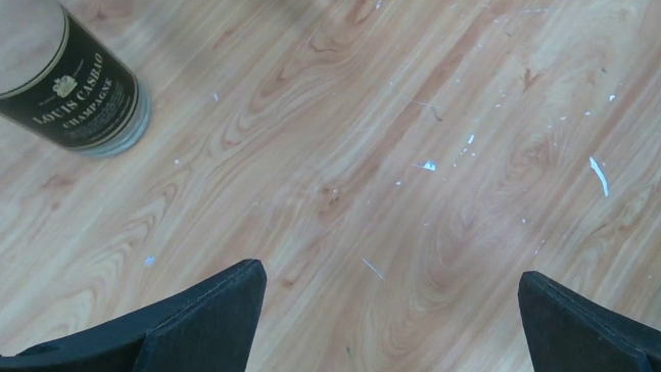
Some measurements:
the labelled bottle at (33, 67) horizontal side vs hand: Left.
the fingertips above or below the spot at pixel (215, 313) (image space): Above.
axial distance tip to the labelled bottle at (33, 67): 14.9 centimeters.
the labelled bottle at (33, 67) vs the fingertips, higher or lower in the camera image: Higher.
